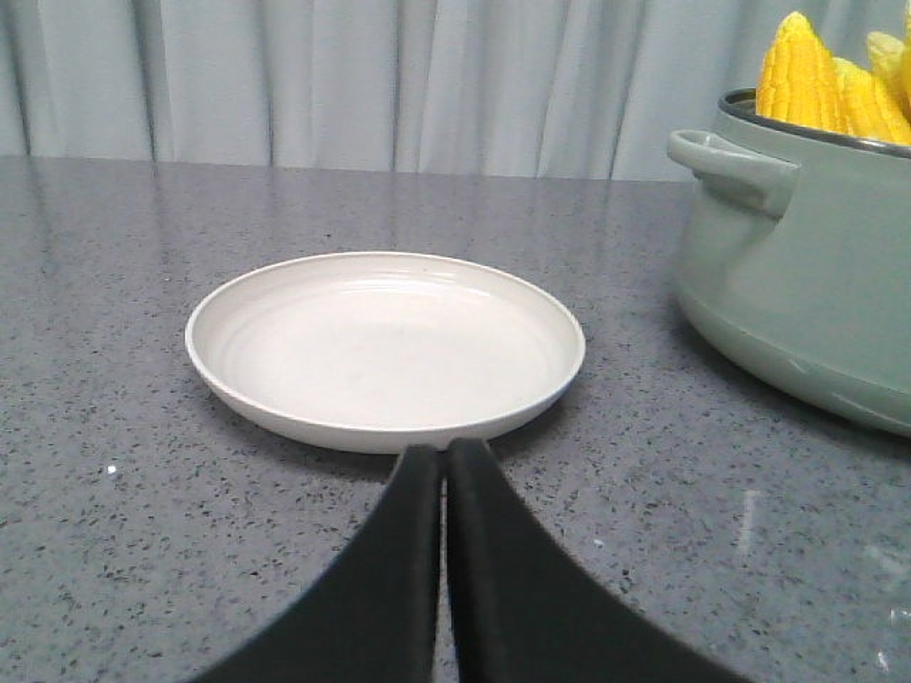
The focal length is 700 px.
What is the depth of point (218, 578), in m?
0.238
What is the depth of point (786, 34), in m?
0.419
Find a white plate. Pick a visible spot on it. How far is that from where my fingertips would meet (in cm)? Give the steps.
Where the fingertips would meet: pixel (440, 487), depth ≈ 12.0 cm
White plate: pixel (386, 343), depth ≈ 38.2 cm
Ahead = object depth - fingertip depth = 38.2 - 12.0 = 26.2 cm
Right of the fingertips ≈ -2.9 cm
Down from the fingertips ≈ -1.3 cm
Total distance = √(ahead² + right² + down²) = √(26.2² + (-2.9)² + (-1.3)²) = 26.4 cm
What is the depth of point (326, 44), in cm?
70.1
